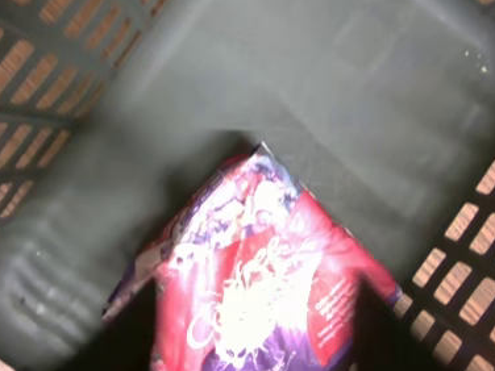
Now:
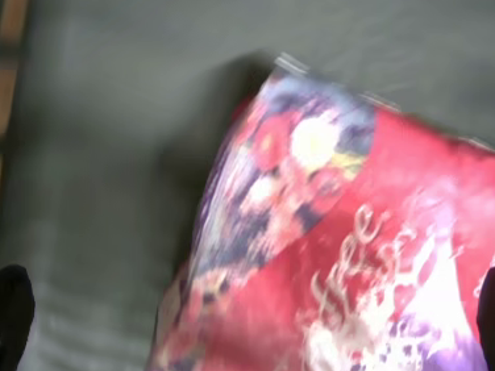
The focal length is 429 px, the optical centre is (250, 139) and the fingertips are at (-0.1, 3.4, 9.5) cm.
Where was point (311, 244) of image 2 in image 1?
[244, 246]
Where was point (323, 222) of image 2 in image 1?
[254, 237]
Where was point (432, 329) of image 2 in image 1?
[286, 316]
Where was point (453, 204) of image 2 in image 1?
[321, 255]
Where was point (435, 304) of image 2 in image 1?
[297, 303]
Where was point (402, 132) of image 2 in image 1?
[311, 207]
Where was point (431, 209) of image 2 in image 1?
[310, 253]
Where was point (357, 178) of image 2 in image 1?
[279, 221]
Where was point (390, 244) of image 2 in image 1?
[282, 262]
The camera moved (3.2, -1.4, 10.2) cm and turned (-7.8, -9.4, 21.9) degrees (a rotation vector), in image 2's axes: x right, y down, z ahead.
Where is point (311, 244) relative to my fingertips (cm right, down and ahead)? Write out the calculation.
In image 1: (244, 246)
Lens distortion: small
Without the rotation = (244, 246) rotated by (7.8, 9.4, -21.9) degrees = (342, 170)
Parallax in y = 170 − 244 = -74 px
Pixels from centre = 170 − 139 = 31 px
Depth = (focal length × move down − pixels from centre × move ahead) / parallax = (429 × (-1.4) − 31 × 10.2) / (-74) = (-600.6 − 316.2) / (-74) = -916.8 / (-74) = 12.4 cm
Right of the camera = (x − centre x) × depth / focal length = (311 − 250) × 12.4 / 429 = 1.8 cm
Down from the camera = (y − centre y) × depth / focal length = (244 − 139) × 12.4 / 429 = 3.0 cm
From the fingertips = (right, down, depth) − fingertips = (1.8, 3.0, 12.4) − (-0.1, 3.4, 9.5) = (1.9, -0.4, 2.9) cm
Would closing now pinch that exact spot? no
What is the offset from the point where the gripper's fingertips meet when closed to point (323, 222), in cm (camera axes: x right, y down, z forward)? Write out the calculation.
In image 1: (254, 237)
Lens distortion: small
Without the rotation = (254, 237) rotated by (7.8, 9.4, -21.9) degrees = (348, 158)
Parallax in y = 158 − 222 = -64 px
Pixels from centre = 158 − 139 = 19 px
Depth = (focal length × move down − pixels from centre × move ahead) / parallax = (429 × (-1.4) − 19 × 10.2) / (-64) = (-600.6 − 193.8) / (-64) = -794.4 / (-64) = 12.4 cm
Right of the camera = (x − centre x) × depth / focal length = (323 − 250) × 12.4 / 429 = 2.1 cm
Down from the camera = (y − centre y) × depth / focal length = (222 − 139) × 12.4 / 429 = 2.4 cm
From the fingertips = (right, down, depth) − fingertips = (2.1, 2.4, 12.4) − (-0.1, 3.4, 9.5) = (2.2, -1.0, 2.9) cm
Would closing now pinch that exact spot? no
